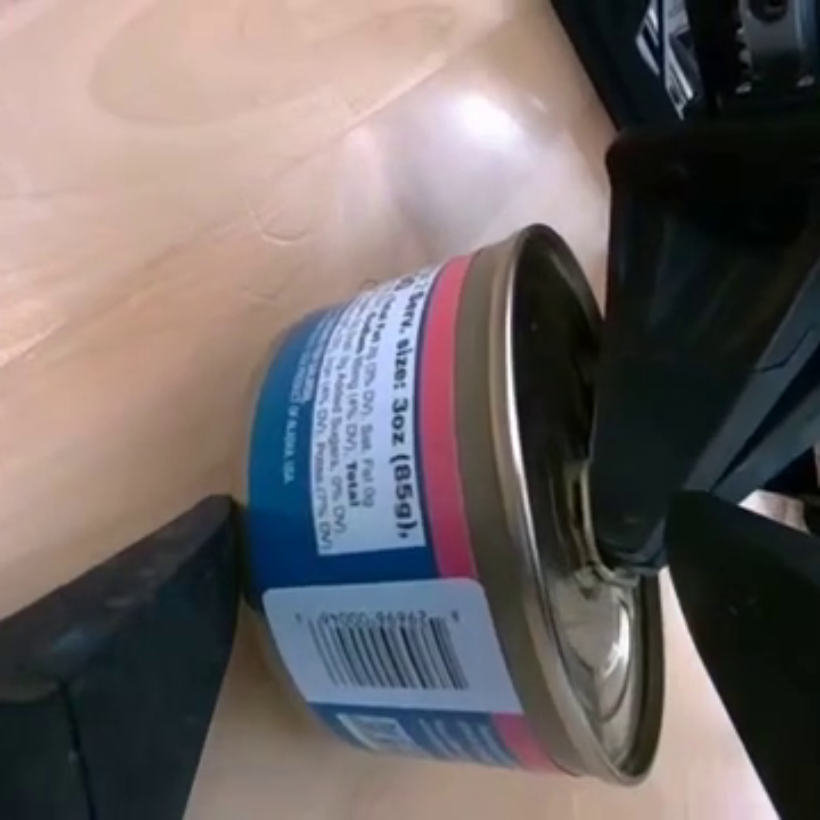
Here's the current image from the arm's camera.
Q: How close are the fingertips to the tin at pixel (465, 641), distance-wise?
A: Looks like 1.8 cm.
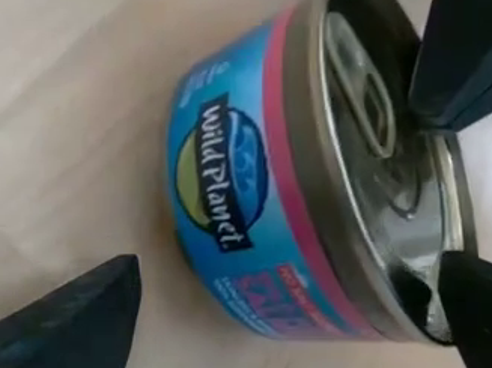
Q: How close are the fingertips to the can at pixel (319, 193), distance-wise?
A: Looks like 2.6 cm.
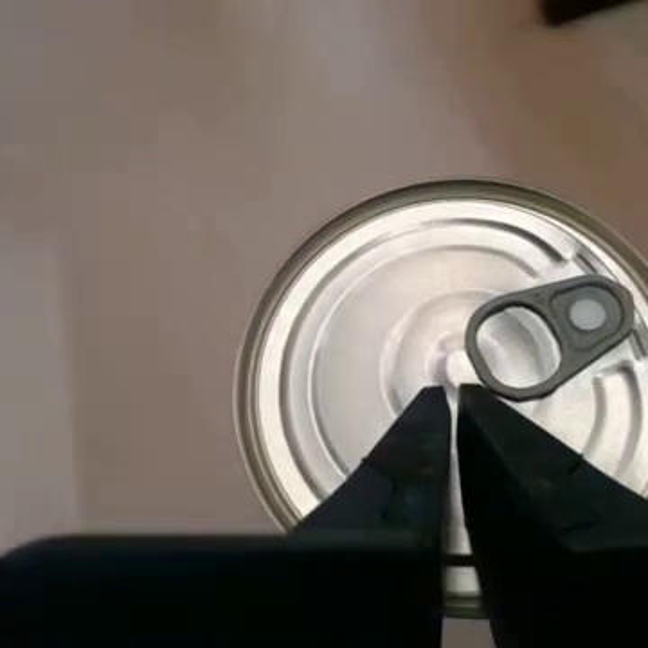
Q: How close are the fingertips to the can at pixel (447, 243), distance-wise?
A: Looks like 6.0 cm.
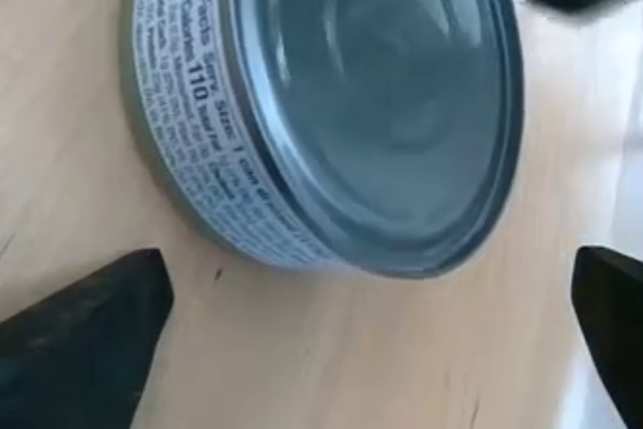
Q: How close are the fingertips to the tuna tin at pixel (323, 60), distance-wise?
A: Looks like 4.0 cm.
